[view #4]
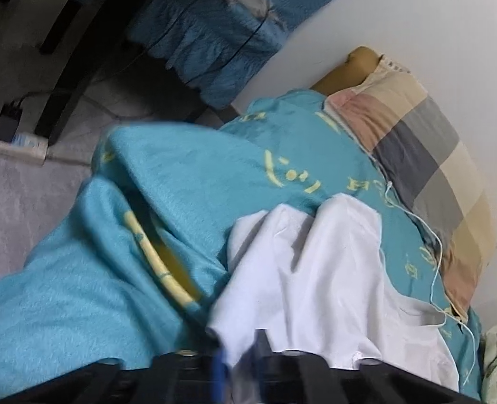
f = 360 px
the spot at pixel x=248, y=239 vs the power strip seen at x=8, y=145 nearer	The spot at pixel x=248, y=239
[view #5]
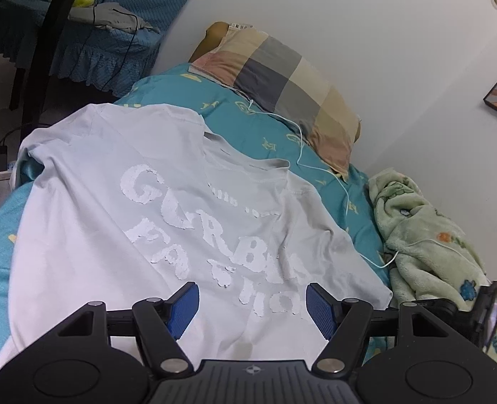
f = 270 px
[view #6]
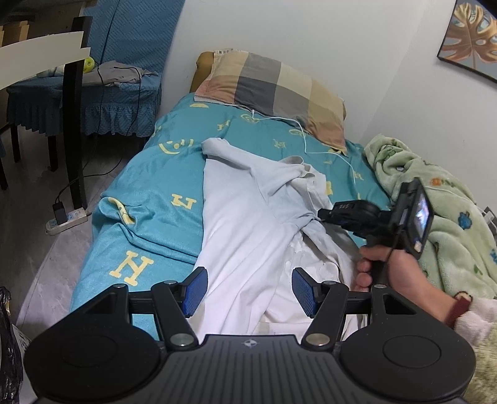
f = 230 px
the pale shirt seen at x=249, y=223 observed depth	35 cm
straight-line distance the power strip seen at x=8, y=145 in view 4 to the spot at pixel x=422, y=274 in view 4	86 cm
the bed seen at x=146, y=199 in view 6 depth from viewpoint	32 cm
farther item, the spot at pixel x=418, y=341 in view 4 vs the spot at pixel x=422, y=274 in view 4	The spot at pixel x=422, y=274 in view 4
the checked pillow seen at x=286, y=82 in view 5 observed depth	93 cm
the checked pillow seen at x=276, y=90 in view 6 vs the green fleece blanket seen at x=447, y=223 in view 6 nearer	The green fleece blanket
